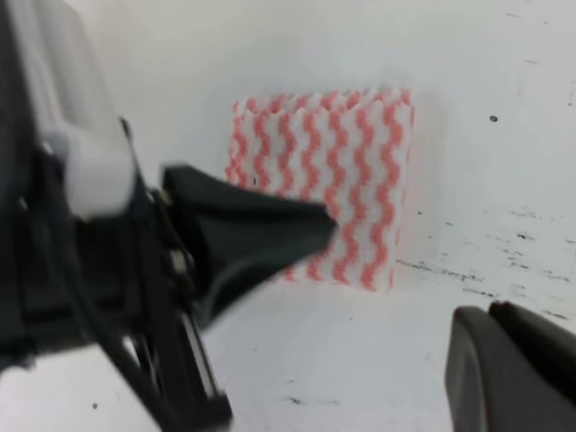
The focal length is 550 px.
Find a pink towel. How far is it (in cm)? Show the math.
Location: (335, 148)
Edges: (226, 170), (403, 192)
Span in the image = √((403 − 226)² + (192 − 170)²) = 178 px
Actual span ≈ 10.4 cm
Depth = focal length × actual span / span in the image = 550 × 10.4 / 178 = 32.1 cm
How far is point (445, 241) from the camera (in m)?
0.280
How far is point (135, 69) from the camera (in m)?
0.359
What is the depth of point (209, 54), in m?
0.345
